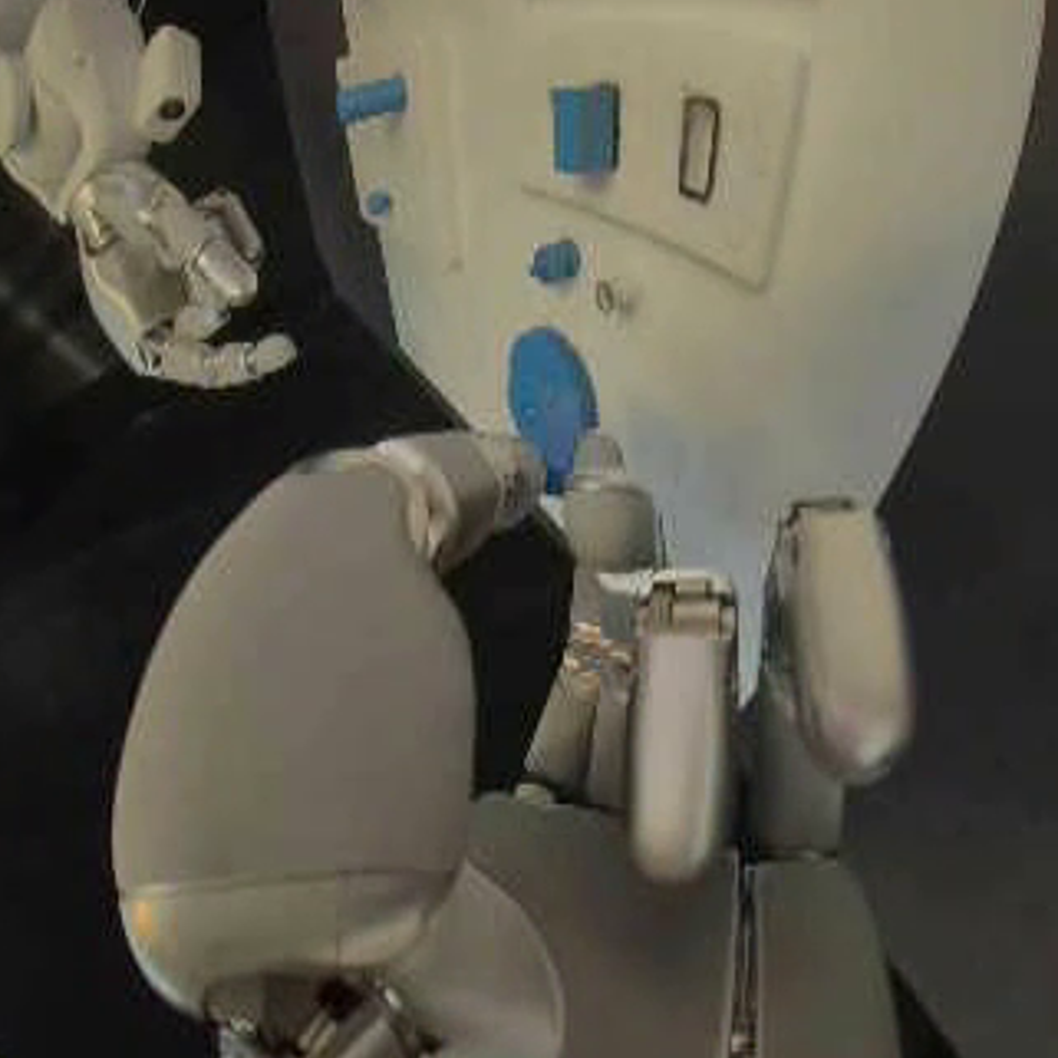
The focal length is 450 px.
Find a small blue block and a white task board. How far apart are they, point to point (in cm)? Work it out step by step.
Small blue block: pixel (585, 113), depth ≈ 11.7 cm
White task board: pixel (809, 262), depth ≈ 10.0 cm
Offset across the image ≈ 7.7 cm
Depth offset = 11.7 - 10.0 = 1.7 cm
Straight-line distance = √(offset across the image² + depth offset²) = √(7.7² + 1.7²) = 7.9 cm
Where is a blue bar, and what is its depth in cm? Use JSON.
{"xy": [377, 97], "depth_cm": 19.7}
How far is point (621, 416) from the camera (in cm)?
21.1
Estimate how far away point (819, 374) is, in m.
0.116
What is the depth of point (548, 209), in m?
0.182
